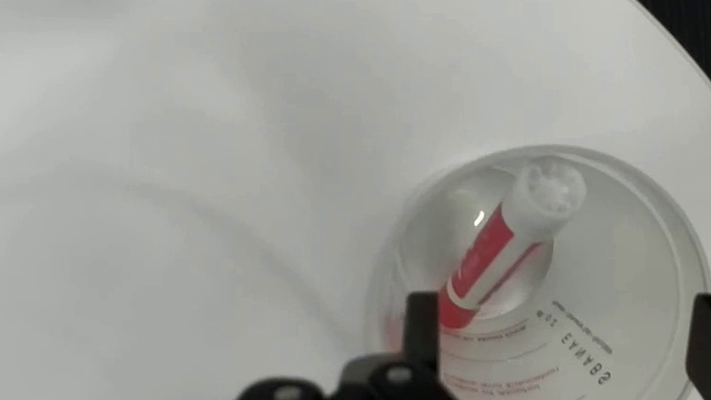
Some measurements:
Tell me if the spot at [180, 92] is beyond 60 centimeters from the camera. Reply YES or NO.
NO.
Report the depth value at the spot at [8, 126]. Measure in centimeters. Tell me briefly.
From where the picture was taken, the spot at [8, 126] is about 28.0 centimeters away.
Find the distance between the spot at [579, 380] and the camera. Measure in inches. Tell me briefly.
The spot at [579, 380] sits 8.2 inches from the camera.
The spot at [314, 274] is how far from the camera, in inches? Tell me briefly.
The distance from the camera to the spot at [314, 274] is 11.3 inches.
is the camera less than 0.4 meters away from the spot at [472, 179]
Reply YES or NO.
YES.
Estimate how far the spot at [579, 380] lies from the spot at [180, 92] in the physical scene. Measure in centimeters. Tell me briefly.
The estimated distance from the spot at [579, 380] to the spot at [180, 92] is 18.1 centimeters.
